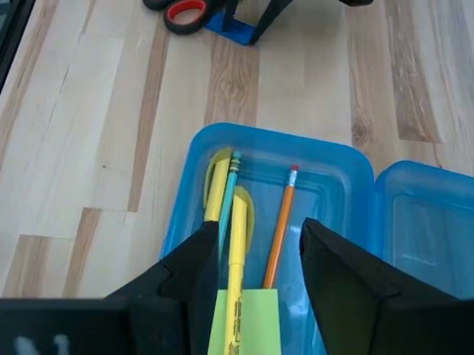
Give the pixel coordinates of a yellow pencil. (237, 238)
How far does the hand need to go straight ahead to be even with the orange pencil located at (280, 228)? 130 millimeters.
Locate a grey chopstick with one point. No grey chopstick in this image.
